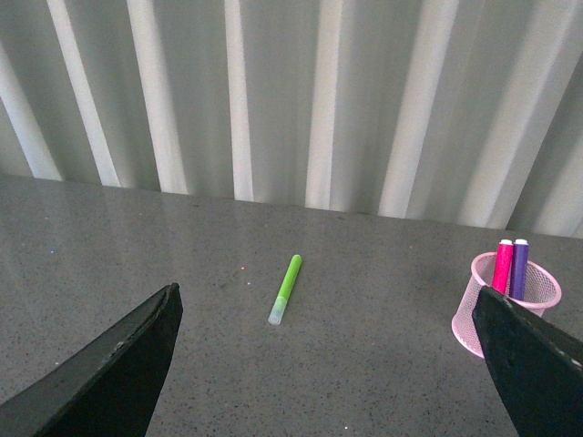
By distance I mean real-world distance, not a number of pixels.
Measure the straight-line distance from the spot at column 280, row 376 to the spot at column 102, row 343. 34.8 cm
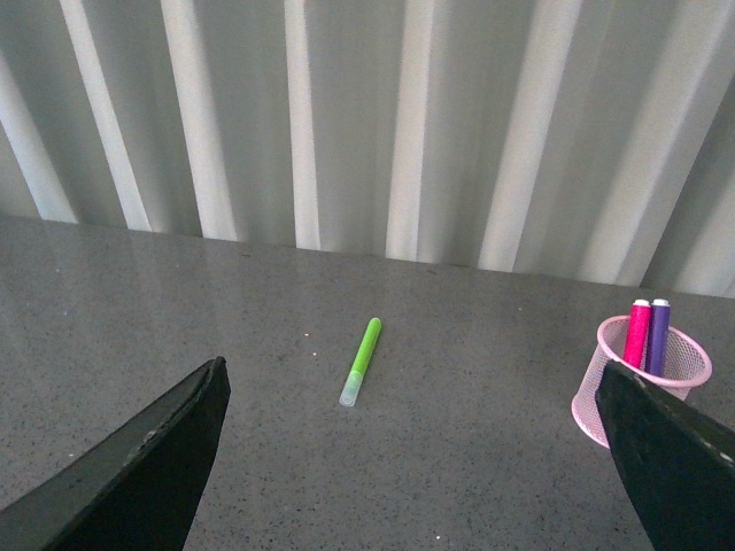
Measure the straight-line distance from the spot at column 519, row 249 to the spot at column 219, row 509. 51.9 cm
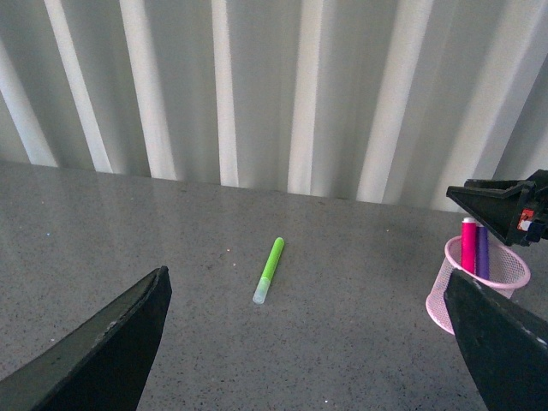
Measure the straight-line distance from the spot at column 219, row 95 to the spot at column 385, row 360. 49.5 cm
